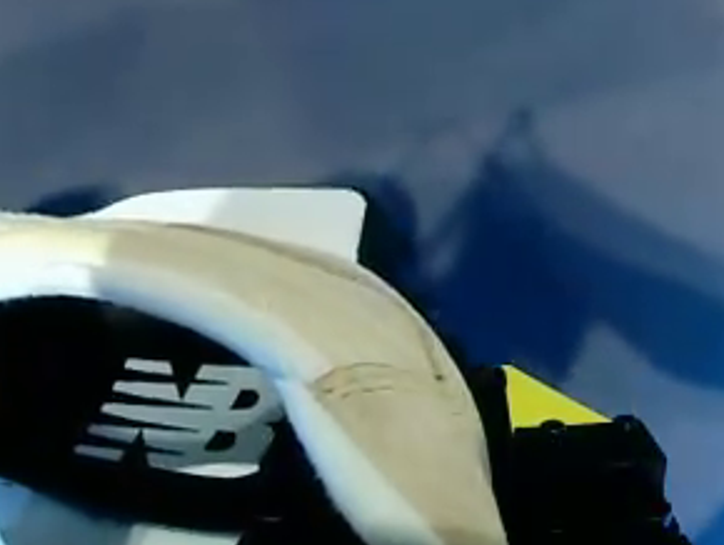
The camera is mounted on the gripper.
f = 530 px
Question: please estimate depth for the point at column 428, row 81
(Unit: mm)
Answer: Somewhere near 310 millimeters.

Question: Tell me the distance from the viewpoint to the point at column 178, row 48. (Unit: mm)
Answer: Estimated at 290 millimeters.

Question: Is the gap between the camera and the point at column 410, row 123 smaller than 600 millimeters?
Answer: Yep

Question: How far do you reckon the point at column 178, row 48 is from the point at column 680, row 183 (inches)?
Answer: It's about 14.4 inches.

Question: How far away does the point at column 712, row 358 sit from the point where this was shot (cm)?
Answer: 35.1 centimeters from the camera.

